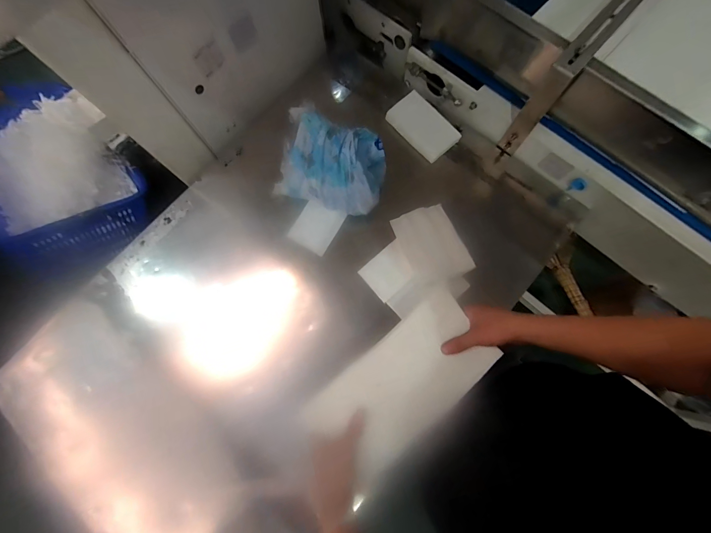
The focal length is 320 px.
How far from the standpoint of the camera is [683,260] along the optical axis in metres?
0.614

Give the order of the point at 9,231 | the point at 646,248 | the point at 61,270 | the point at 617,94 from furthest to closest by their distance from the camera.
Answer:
1. the point at 61,270
2. the point at 9,231
3. the point at 646,248
4. the point at 617,94

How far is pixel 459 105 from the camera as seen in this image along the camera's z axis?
70.2 centimetres

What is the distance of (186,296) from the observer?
0.676 meters

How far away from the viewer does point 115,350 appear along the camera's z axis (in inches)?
27.51

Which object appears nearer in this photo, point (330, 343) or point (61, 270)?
point (330, 343)

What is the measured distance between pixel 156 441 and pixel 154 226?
1.529 ft

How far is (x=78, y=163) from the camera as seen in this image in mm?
1111

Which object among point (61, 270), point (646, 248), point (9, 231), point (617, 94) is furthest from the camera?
point (61, 270)

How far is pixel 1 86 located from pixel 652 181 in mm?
2056

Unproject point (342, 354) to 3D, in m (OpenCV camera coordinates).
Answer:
(-0.025, 0.170, 0.615)

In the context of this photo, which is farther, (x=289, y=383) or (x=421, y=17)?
(x=421, y=17)

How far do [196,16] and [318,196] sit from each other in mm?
359

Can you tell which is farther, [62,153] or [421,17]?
[62,153]

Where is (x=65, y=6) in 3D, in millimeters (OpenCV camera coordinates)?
(-377, -338, 416)

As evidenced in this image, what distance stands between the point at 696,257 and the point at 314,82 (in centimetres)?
87.9

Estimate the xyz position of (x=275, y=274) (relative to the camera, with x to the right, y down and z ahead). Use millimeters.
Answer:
(-176, 17, 698)

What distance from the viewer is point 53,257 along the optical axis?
1.170m

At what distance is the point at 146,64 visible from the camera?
546mm

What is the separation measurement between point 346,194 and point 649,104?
19.88 inches

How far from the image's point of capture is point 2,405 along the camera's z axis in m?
0.658

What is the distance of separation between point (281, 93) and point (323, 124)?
10.10 inches

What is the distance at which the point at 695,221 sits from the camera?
23.31 inches
